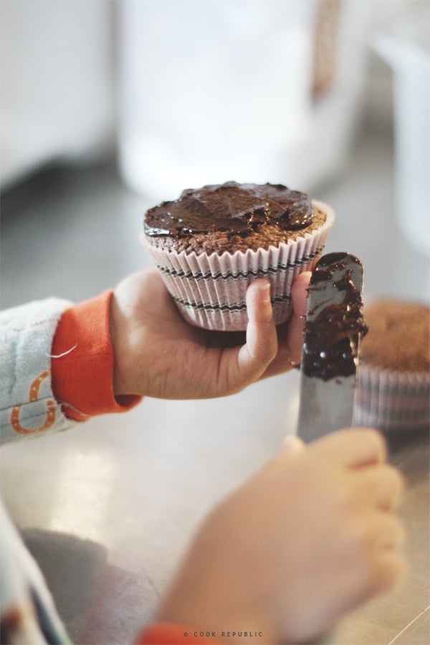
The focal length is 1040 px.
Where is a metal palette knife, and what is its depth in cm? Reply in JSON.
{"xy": [330, 346], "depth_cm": 32.5}
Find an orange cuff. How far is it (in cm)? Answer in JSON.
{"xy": [85, 361], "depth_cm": 41.3}
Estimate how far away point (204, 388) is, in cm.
41.9
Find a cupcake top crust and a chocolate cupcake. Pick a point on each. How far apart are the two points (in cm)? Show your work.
Cupcake top crust: at (232, 218), depth ~ 38.5 cm
Chocolate cupcake: at (233, 247), depth ~ 38.1 cm
Gap in the image plane ~ 1.1 cm
Depth gap = 38.5 - 38.1 = 0.4 cm
Straight-line distance = sqrt(gap in the image plane**2 + depth gap**2) = sqrt(1.1**2 + 0.4**2) = 1.2 cm
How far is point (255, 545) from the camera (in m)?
0.29
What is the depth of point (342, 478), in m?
0.29
